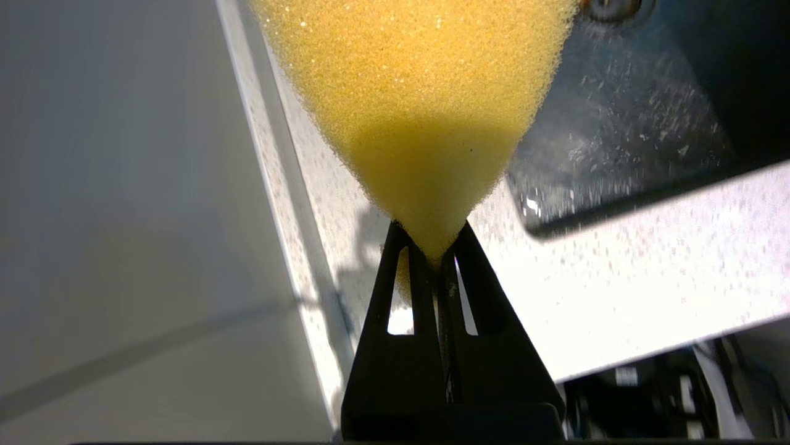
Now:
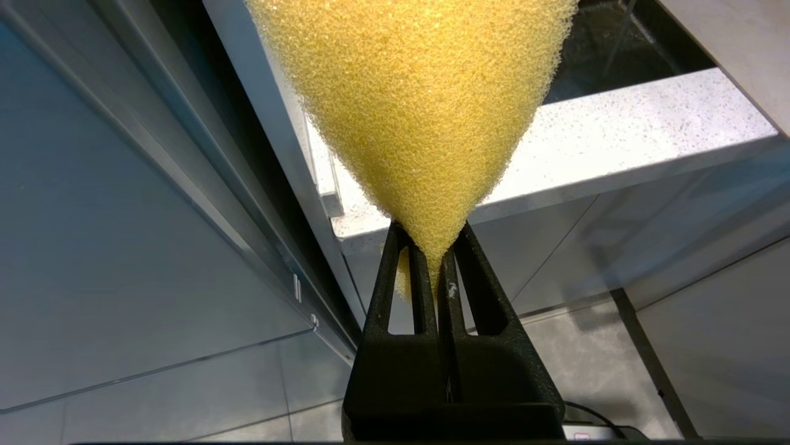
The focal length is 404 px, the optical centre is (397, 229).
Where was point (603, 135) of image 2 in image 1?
[720, 267]
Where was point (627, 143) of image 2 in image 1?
[756, 280]
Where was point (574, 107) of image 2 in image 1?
[681, 218]
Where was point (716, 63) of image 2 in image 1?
out of view
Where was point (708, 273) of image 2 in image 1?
out of view
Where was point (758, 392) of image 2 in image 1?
out of view
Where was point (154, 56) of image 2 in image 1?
out of view
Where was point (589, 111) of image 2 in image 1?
[702, 224]
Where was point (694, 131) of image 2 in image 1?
out of view
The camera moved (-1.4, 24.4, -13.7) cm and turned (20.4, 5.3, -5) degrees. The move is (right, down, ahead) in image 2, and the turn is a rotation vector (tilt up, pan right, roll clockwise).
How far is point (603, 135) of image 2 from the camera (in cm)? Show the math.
Same point in image 1: (720, 267)
Lens distortion: small
With the camera's turn undone = (720, 267) rotated by (-20.4, -5.3, 5) degrees = (684, 445)
Disparity in y = 445 - 135 = 310 px
Pixels from centre = 445 - 229 = 216 px
Depth = (focal length * move down - pixels from centre * move ahead) / disparity = (404 * 24.4 - 216 * (-13.7)) / 310 = (9857.6 - (-2959.2)) / 310 = 12816.8 / 310 = 41.3 cm
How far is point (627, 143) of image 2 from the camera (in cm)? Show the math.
Same point in image 1: (756, 280)
Lens distortion: small
With the camera's turn undone = (756, 280) rotated by (-20.4, -5.3, 5) degrees = (721, 462)
Disparity in y = 462 - 143 = 319 px
Pixels from centre = 462 - 229 = 233 px
Depth = (focal length * move down - pixels from centre * move ahead) / disparity = (404 * 24.4 - 233 * (-13.7)) / 319 = (9857.6 - (-3192.1)) / 319 = 13049.7 / 319 = 40.9 cm
